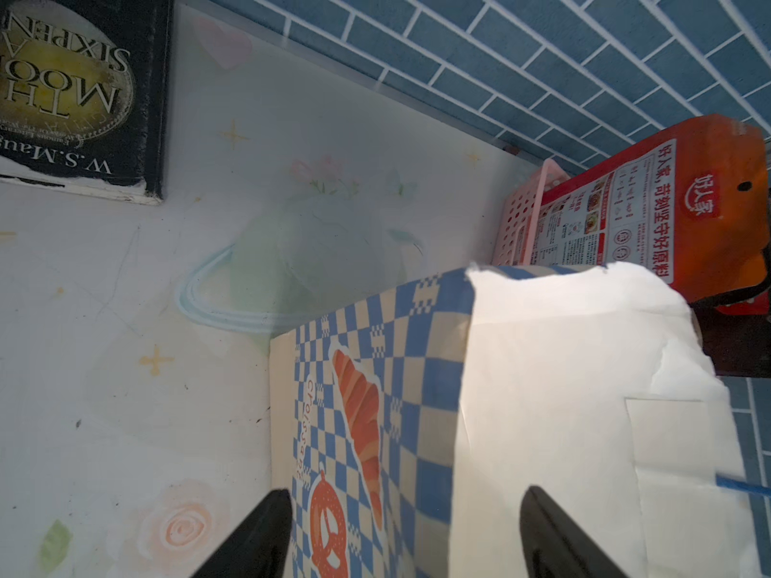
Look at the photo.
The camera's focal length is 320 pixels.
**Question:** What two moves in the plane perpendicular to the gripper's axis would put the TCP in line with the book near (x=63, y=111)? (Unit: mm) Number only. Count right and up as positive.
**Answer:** -262, 104

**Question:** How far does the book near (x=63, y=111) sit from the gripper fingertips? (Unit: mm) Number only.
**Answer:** 362

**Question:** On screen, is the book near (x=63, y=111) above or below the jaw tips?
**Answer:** above

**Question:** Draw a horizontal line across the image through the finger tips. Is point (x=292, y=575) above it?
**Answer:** no

